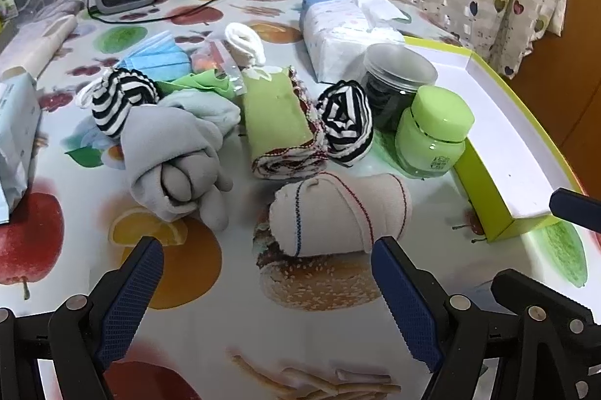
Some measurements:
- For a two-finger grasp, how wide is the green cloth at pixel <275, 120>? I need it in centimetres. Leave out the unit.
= 4.2
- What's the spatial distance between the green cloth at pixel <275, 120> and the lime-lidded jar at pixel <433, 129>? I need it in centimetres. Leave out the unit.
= 11.4
